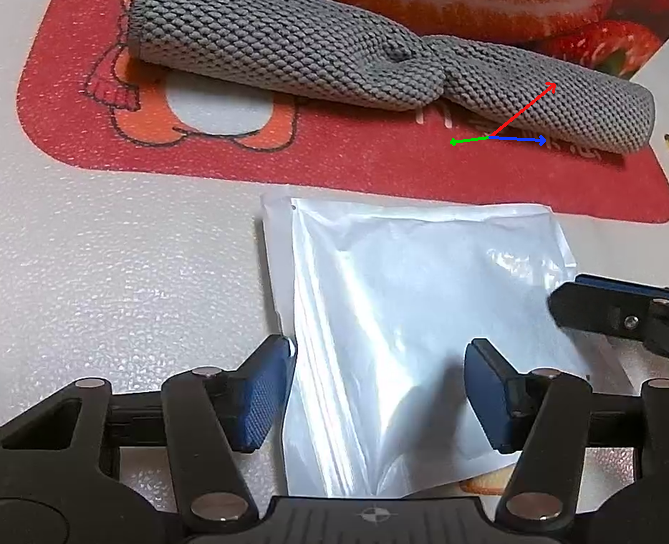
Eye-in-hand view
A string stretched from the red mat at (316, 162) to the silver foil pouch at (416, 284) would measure 6.5 cm.
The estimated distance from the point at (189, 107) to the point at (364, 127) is 7.9 cm.
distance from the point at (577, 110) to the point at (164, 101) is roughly 20.8 cm
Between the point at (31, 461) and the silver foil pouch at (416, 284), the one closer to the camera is the point at (31, 461).
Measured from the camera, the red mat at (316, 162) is 21.6 cm away.
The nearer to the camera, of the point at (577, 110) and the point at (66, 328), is the point at (66, 328).
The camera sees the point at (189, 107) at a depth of 20.6 cm.
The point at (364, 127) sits 23.4 cm from the camera.
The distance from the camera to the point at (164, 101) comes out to 20.2 cm.
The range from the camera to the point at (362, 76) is 21.5 cm.
